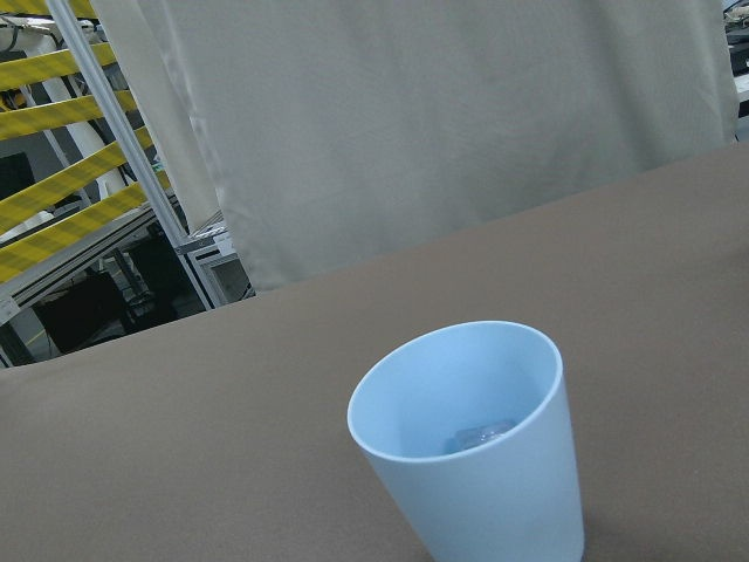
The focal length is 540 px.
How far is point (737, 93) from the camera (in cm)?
103.3
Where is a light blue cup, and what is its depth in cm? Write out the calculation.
Pixel: (497, 500)
Edge pixels: (369, 461), (571, 436)
Apparent span = sqrt((571 - 369)^2 + (461 - 436)^2) = 204 px
True span ≈ 6.6 cm
Distance = focal length * true span / apparent span = 540 * 6.6 / 204 = 17.5 cm
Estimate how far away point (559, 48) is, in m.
1.021
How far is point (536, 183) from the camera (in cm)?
111.9
